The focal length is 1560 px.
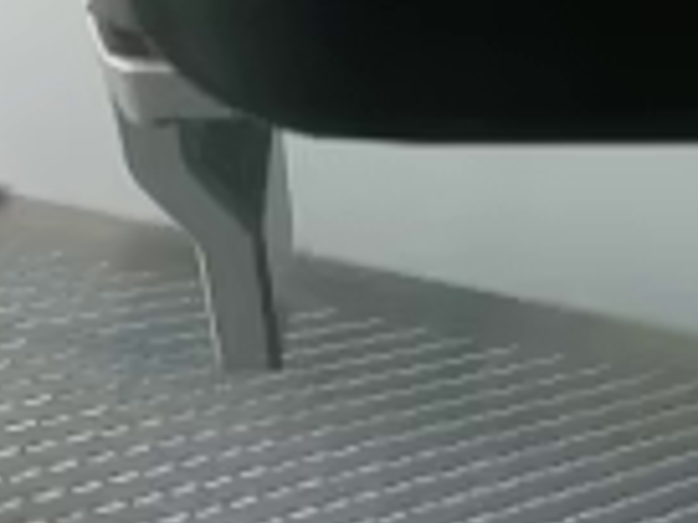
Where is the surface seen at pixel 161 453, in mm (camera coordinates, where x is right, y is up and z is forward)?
(-64, -66, 539)

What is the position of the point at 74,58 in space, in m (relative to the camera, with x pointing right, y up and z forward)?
(-0.207, 0.153, 1.193)

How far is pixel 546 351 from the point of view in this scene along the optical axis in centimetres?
68.0

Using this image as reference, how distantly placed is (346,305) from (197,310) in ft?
0.232

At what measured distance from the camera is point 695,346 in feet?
2.342

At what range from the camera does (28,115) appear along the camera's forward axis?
121.5 centimetres

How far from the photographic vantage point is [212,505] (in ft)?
1.685

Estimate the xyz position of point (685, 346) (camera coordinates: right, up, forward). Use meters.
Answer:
(0.155, -0.039, 0.712)

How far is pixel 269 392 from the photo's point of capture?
1.960ft

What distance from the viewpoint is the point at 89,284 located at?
658 mm

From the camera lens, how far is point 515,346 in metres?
0.677

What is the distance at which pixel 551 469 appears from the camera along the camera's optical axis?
22.79 inches

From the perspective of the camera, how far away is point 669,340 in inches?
28.25
